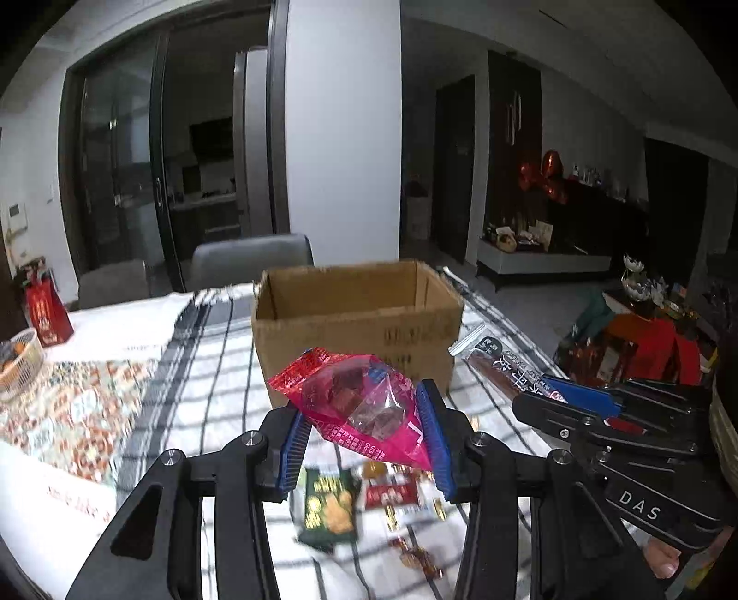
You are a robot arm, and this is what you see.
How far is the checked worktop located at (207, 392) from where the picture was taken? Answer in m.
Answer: Approx. 0.382 meters
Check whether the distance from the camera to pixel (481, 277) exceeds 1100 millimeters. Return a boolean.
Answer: True
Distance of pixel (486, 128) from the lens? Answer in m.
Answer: Approx. 2.029 meters
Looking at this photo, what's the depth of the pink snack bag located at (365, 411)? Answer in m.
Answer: Approx. 0.105 meters
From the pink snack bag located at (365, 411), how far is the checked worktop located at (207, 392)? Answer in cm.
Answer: Approx. 38.0 centimeters
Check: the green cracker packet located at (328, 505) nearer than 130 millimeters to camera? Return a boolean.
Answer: False
